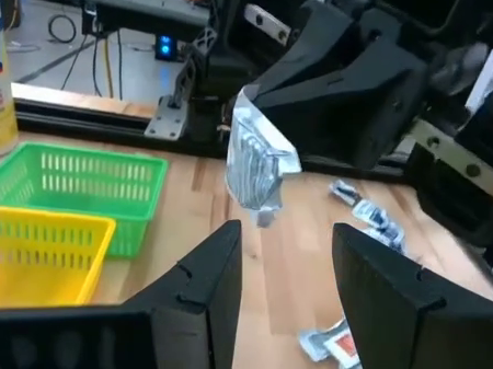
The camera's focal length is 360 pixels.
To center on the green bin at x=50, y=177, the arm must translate left.
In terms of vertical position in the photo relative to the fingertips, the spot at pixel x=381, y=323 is further down.
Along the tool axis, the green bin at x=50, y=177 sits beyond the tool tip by 27 centimetres.
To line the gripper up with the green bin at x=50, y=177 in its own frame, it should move 24 centimetres left and 8 centimetres down.
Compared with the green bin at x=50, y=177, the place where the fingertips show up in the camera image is lower.
